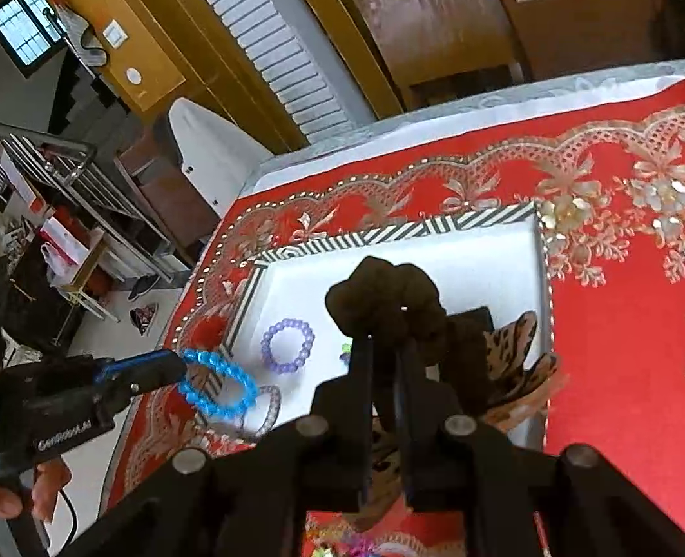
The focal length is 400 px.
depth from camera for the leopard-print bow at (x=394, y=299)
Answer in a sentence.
The camera is 145 millimetres from the leopard-print bow at (x=394, y=299).

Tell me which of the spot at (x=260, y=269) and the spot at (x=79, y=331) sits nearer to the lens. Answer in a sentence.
The spot at (x=260, y=269) is nearer the lens.

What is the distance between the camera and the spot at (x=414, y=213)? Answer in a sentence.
Its depth is about 440 millimetres.

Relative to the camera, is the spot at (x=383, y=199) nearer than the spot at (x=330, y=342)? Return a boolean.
false

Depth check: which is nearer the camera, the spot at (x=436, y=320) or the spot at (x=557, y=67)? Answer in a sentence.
The spot at (x=436, y=320) is closest.

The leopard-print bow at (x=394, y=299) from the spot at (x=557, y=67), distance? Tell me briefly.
Approximately 828 millimetres.

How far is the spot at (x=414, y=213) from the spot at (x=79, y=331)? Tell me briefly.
About 3526 millimetres apart.

